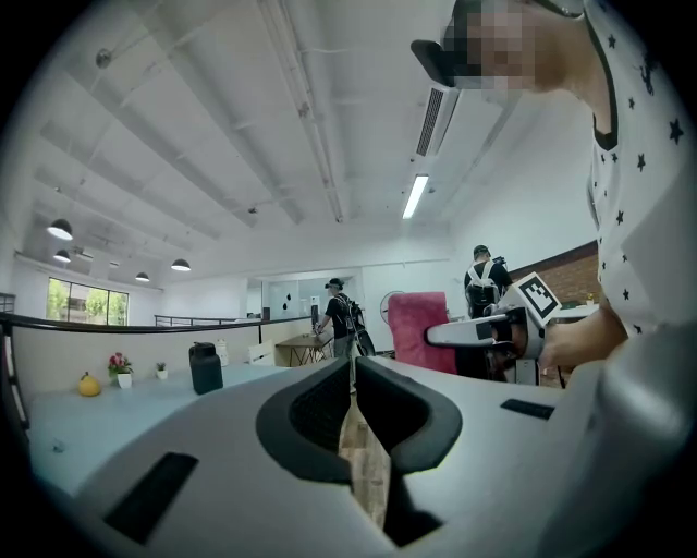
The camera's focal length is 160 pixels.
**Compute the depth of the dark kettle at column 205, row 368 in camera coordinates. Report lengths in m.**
0.49m

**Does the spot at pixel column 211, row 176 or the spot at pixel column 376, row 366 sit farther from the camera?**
the spot at pixel column 211, row 176

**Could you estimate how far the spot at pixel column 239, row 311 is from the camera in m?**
4.21m

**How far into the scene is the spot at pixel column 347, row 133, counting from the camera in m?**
1.95m

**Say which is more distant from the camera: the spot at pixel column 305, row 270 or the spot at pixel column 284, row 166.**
the spot at pixel column 305, row 270

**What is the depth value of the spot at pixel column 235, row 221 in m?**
3.93m

